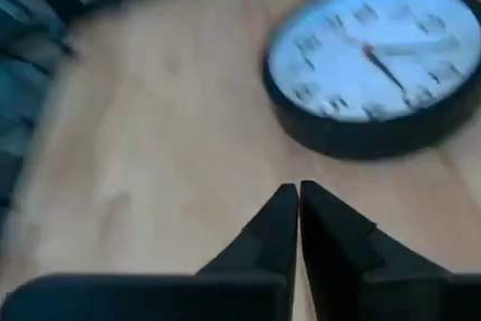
What lateral offset separates the clock from the gripper's fingertips?
That's 93 mm right.
How much more must the gripper move forward for its fingers to be level with the clock?
Approx. 246 mm.
